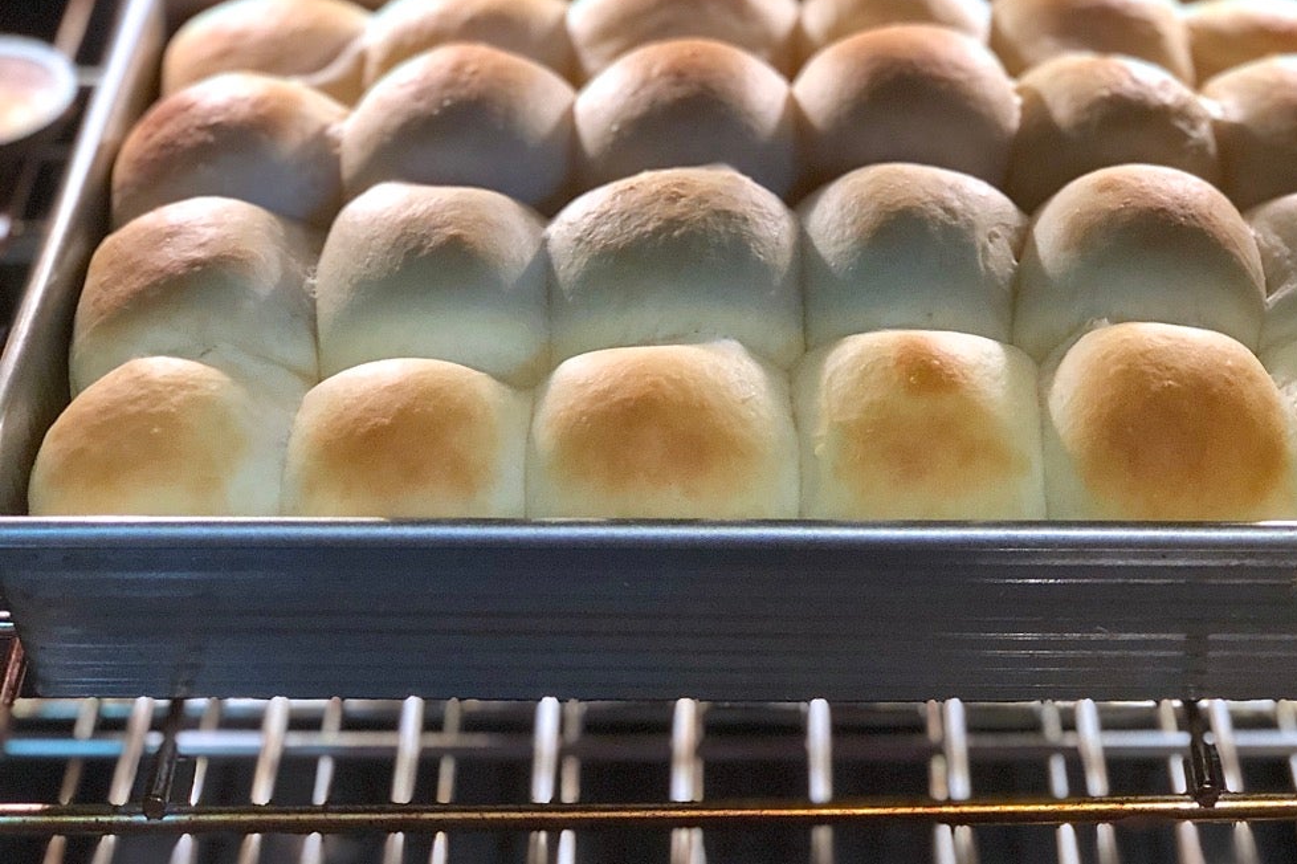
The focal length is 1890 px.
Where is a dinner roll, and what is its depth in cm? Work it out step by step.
Position in the image: (663, 436)
Edge pixels: (533, 440), (794, 433)
Apparent size = √((794 - 533)² + (440 - 433)²) = 261 px
True size ≈ 5.5 cm
Depth = focal length × true size / apparent size = 1890 × 5.5 / 261 = 39.8 cm
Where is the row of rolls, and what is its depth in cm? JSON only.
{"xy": [787, 353], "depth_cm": 43.1}
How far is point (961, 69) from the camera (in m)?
0.469
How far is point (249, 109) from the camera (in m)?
0.463
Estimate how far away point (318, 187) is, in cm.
46.2
